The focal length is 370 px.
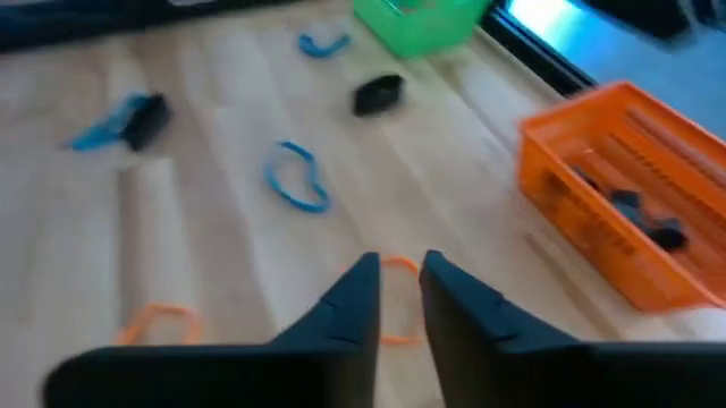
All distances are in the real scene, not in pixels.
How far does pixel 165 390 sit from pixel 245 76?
0.385m

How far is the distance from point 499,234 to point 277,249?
15.8cm

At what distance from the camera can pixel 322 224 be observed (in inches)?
10.53

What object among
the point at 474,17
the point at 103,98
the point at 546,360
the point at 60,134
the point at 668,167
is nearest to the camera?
the point at 546,360

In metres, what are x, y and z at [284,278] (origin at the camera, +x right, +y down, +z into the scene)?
(-0.057, 0.049, 0.243)

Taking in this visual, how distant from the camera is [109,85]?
0.363 m

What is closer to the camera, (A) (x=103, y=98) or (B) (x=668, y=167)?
(B) (x=668, y=167)

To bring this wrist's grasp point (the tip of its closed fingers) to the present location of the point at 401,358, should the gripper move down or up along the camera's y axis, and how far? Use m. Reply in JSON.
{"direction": "down", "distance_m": 0.072}

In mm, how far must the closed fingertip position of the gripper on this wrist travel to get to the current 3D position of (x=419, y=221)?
164

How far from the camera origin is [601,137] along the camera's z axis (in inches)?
12.01

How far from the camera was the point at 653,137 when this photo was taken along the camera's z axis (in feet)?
0.894

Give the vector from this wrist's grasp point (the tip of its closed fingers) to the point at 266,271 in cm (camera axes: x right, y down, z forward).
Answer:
(-8.0, 2.7, 13.6)

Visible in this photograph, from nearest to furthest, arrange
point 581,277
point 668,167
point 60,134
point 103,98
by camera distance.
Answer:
point 581,277 < point 668,167 < point 60,134 < point 103,98

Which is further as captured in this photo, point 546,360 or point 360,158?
point 360,158

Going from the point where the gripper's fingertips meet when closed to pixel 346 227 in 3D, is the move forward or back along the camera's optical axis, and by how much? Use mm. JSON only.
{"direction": "forward", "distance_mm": 158}

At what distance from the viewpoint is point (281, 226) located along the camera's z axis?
0.266 metres

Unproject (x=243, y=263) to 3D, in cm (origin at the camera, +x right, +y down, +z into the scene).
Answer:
(-8.6, 4.0, 24.8)

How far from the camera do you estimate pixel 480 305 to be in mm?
71

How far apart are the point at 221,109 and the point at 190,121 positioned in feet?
0.100

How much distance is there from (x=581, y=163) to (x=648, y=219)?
3.29 inches

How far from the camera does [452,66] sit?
38.9 centimetres

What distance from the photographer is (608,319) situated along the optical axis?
229 millimetres

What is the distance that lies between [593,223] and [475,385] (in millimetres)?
204

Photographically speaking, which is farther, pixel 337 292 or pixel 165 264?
pixel 165 264

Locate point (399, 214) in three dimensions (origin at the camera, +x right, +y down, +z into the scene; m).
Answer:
(0.022, 0.008, 0.274)

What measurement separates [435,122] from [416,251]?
0.135 metres

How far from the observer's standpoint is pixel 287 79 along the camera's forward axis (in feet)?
1.216
